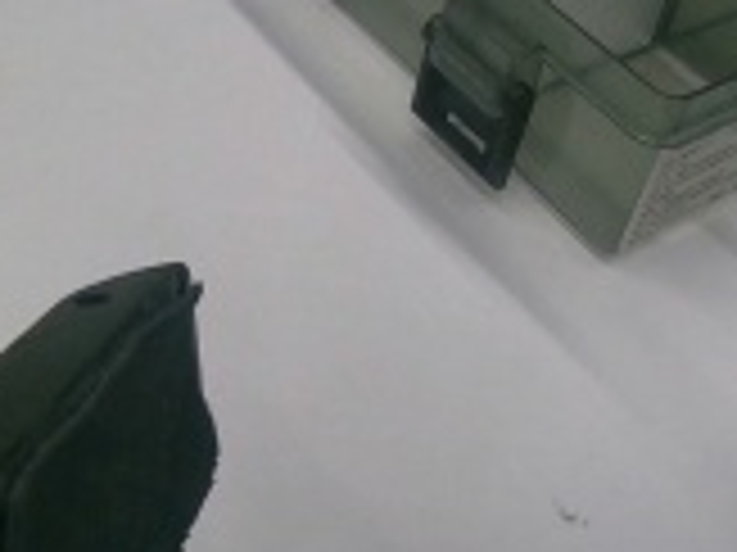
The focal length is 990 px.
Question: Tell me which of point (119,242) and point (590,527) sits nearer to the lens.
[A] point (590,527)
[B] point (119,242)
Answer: A

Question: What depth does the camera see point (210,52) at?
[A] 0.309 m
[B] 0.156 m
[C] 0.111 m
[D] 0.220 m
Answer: D

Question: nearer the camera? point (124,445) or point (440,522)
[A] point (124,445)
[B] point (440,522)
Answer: A

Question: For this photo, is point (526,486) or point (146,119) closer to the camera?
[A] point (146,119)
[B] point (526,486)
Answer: B

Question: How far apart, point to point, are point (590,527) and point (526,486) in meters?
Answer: 0.012 m

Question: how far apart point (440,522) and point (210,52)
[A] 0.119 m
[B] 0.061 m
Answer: A

